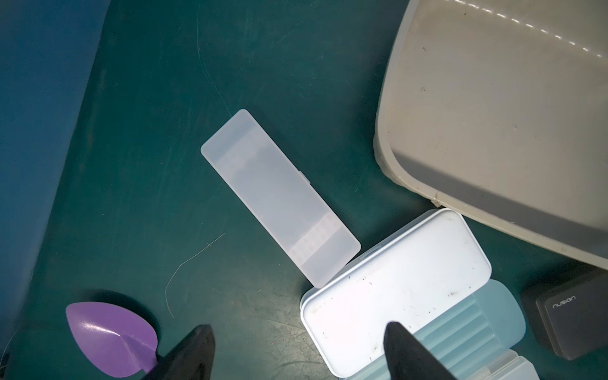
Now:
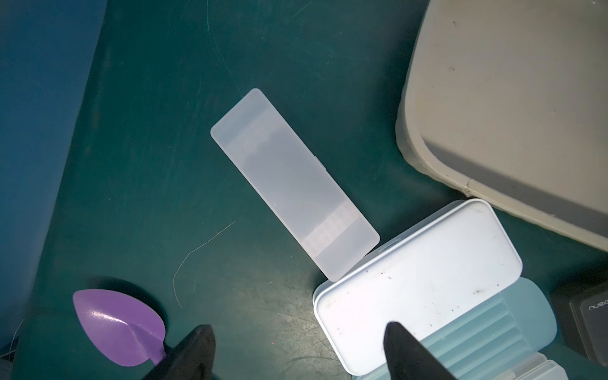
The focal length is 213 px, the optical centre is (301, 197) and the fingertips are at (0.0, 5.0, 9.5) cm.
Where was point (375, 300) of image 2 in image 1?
[358, 304]
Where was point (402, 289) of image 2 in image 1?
[383, 293]
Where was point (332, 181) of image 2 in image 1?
[315, 193]
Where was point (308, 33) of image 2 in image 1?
[291, 57]
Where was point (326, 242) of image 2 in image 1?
[311, 251]
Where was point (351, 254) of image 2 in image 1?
[335, 261]
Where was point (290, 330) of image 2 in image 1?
[279, 336]
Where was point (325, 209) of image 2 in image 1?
[310, 219]
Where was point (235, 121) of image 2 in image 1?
[224, 139]
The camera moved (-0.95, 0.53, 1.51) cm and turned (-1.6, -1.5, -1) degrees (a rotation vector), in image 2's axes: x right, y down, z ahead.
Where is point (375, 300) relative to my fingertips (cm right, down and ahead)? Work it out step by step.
Match in image 1: (358, 304)
Lens distortion: small
With the camera's turn undone = (358, 304) rotated by (1.6, 1.5, 1) degrees = (361, 298)
Disparity in x = 361 - 375 = -14 px
Pixels from centre = 361 - 301 = 60 px
Depth = (focal length × move right - pixels from centre × move ahead) / disparity = (213 × (-0.95) - 60 × 1.51) / (-14) = (-202.35 - 90.6) / (-14) = -292.95 / (-14) = 20.9 cm
Right of the camera ≈ 7.3 cm
Down from the camera ≈ 9.4 cm
Offset = (right, down, depth) - fingertips = (7.3, 9.4, 20.9) - (0.0, 5.0, 9.5) = (7.3, 4.4, 11.4) cm
Between the fingers? no
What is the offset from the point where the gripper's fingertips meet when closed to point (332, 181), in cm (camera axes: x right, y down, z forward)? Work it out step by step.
Match in image 1: (315, 193)
Lens distortion: small, but non-square pixels can throw off triangulation
Depth by eye ≈ 21.6 cm
Right of the camera = (x - centre x) × depth / focal length = (332 - 301) × 21.6 / 213 = 3.1 cm
Down from the camera = (y - centre y) × depth / focal length = (181 - 197) × 21.6 / 213 = -1.6 cm
Offset = (right, down, depth) - fingertips = (3.1, -1.6, 21.6) - (0.0, 5.0, 9.5) = (3.1, -6.6, 12.1) cm
Between the fingers? no
